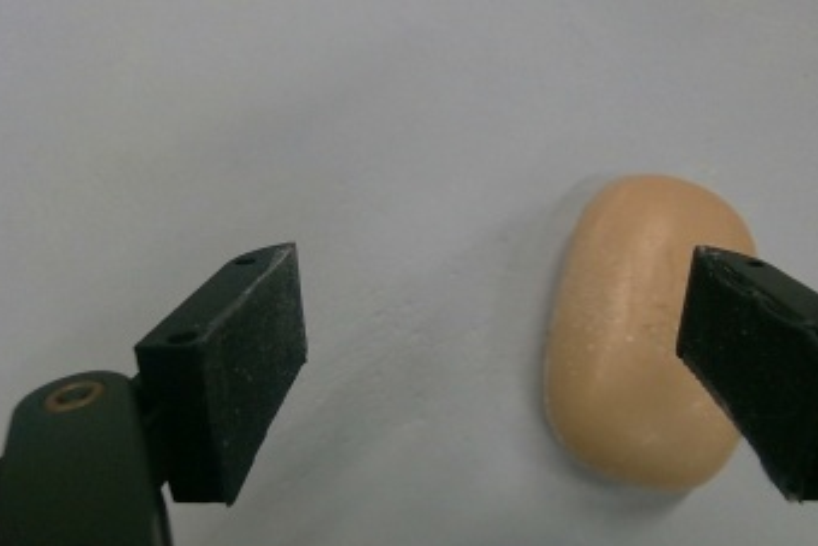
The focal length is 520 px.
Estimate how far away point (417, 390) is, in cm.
14.9
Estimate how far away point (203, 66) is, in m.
0.177
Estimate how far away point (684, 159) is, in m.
0.187
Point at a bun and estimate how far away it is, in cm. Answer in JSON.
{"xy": [636, 335], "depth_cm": 13.6}
